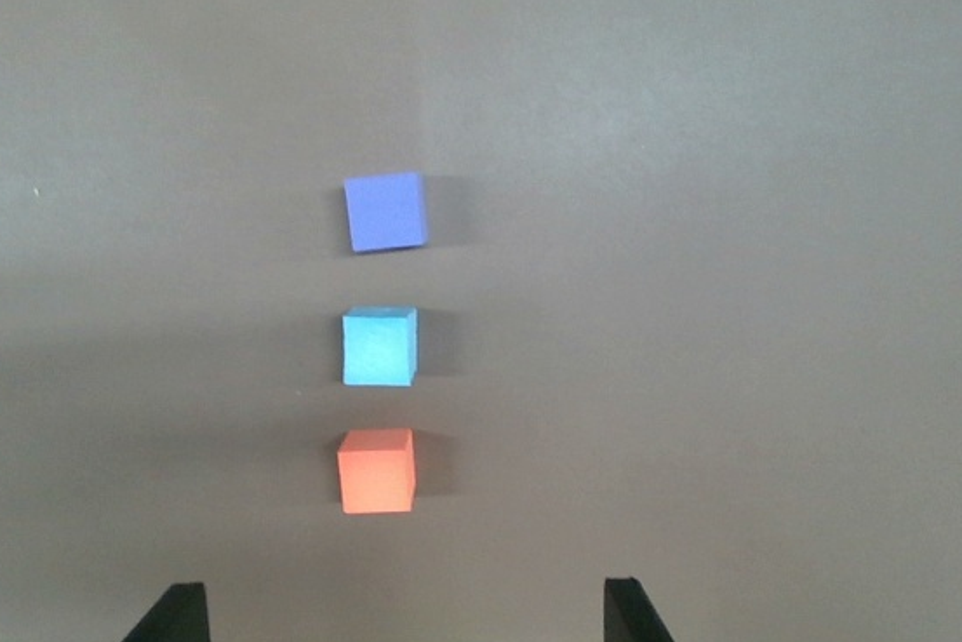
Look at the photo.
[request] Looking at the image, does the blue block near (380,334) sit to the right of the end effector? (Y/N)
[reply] N
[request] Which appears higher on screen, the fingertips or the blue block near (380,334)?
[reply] In the photo, the blue block near (380,334) appears higher than the fingertips.
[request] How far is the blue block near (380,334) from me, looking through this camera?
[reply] Its depth is about 578 millimetres.
